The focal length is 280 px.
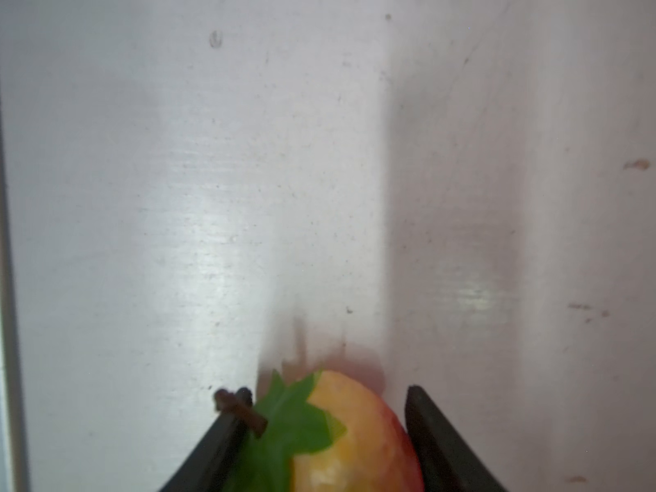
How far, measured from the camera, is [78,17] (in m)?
0.09

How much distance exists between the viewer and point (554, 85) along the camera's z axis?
104mm

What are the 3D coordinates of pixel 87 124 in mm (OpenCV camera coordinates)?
(-84, -40, 95)

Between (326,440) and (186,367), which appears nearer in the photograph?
(326,440)

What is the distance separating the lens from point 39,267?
9.7cm

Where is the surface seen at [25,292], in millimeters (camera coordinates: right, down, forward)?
(-107, 15, 97)

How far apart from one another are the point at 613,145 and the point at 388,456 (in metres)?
0.13

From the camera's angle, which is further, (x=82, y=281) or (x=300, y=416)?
(x=82, y=281)

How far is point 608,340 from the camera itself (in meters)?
0.11

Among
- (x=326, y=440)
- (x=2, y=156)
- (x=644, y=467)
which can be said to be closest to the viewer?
(x=326, y=440)

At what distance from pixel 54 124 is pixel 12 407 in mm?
96

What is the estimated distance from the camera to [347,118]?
100 mm

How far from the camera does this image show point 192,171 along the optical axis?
0.10m

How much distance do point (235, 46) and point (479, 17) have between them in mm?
89

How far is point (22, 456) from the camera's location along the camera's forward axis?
0.331ft

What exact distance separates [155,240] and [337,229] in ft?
0.21

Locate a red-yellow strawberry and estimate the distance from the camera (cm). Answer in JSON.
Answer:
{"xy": [356, 439], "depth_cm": 6.6}

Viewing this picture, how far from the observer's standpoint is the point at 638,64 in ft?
0.34
